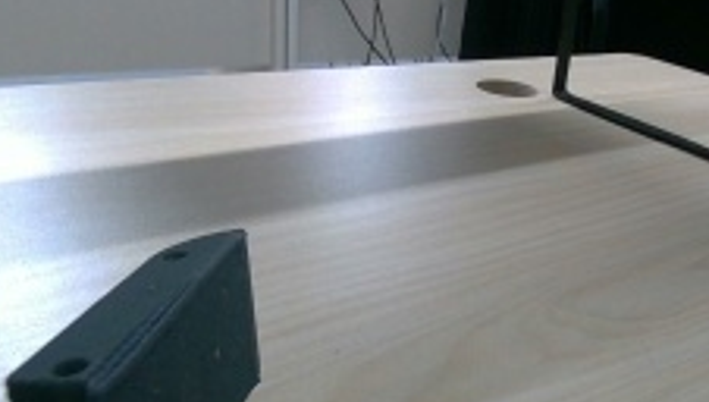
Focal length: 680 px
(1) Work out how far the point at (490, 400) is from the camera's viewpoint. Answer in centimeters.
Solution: 18.2 centimeters.
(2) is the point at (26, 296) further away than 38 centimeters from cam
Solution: No.
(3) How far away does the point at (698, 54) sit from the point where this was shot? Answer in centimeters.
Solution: 112.7 centimeters.
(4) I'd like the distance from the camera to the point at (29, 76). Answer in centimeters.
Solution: 142.4 centimeters.
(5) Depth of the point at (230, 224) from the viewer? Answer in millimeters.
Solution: 277 millimeters.
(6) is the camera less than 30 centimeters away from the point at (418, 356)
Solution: Yes.
